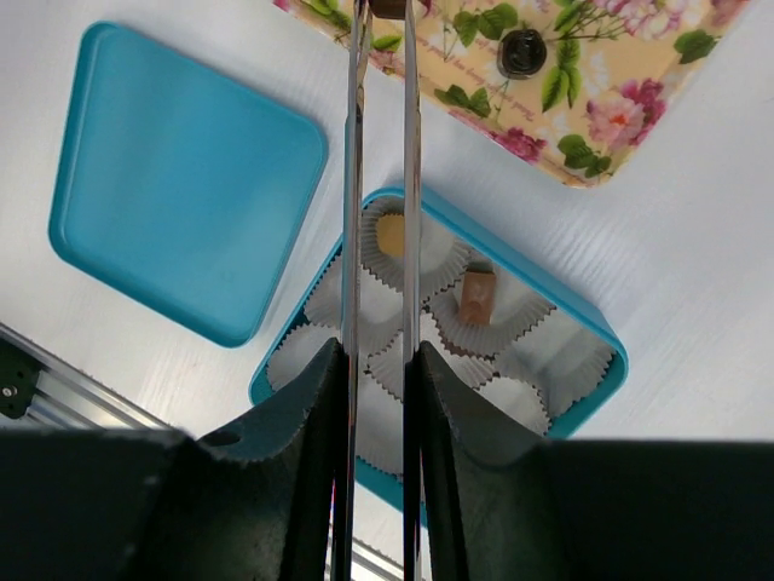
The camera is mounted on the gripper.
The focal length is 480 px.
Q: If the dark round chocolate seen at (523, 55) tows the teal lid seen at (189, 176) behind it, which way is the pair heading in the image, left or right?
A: right
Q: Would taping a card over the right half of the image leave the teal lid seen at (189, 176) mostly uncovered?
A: yes
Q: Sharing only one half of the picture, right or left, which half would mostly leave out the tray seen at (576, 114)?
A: left
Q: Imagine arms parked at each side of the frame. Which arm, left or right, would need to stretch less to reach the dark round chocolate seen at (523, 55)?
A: right
